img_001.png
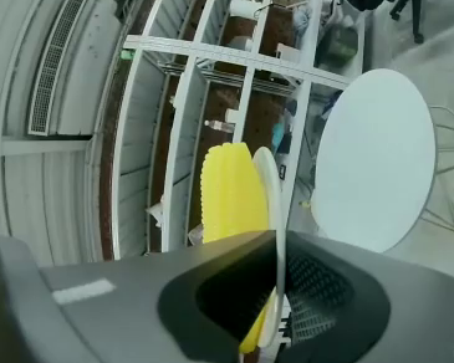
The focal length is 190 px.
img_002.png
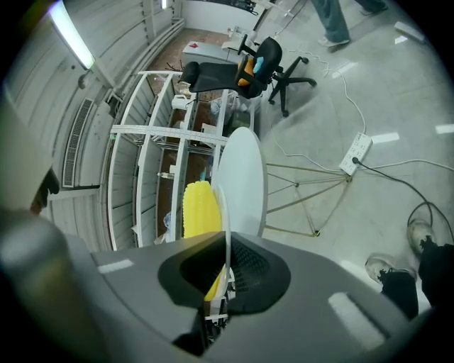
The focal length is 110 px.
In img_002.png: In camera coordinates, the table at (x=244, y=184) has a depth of 0.8 ft.
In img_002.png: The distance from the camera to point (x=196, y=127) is 5.6 ft.
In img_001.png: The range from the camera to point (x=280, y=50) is 4.2 ft.
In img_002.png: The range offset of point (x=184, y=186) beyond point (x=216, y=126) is 0.7 ft.
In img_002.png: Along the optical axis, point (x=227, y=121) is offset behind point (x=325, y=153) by 3.2 ft.
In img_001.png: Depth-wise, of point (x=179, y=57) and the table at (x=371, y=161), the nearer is the table at (x=371, y=161).
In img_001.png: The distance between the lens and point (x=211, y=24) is 4.2 ft.
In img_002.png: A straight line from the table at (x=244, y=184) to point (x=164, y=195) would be 5.8 ft long.
